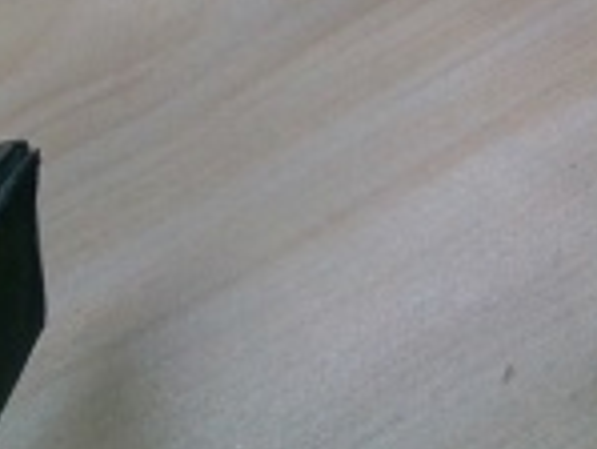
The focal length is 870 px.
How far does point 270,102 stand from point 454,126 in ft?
0.10

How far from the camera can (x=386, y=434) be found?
0.12 metres

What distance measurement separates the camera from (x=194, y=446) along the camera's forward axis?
0.12 meters

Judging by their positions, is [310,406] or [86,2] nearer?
[310,406]

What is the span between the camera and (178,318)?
12.4cm

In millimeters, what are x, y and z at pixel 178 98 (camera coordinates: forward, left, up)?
(139, 19, 20)

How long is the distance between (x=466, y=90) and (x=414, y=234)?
0.03 meters

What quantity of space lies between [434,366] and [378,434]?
1.2cm

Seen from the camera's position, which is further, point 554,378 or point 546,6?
point 546,6

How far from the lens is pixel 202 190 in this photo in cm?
13.2

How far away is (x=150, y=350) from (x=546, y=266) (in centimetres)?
5.7

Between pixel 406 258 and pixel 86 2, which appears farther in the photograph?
pixel 86 2

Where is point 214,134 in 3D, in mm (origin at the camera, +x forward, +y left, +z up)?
(136, 13, 14)

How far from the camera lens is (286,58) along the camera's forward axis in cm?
14.1

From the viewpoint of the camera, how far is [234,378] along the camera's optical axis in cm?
12.0

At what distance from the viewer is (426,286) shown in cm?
12.5

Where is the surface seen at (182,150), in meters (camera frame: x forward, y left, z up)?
(0.135, 0.018, 0.012)

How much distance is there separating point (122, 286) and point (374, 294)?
1.42 inches

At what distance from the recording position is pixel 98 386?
120mm

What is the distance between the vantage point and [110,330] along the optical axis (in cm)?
12.3
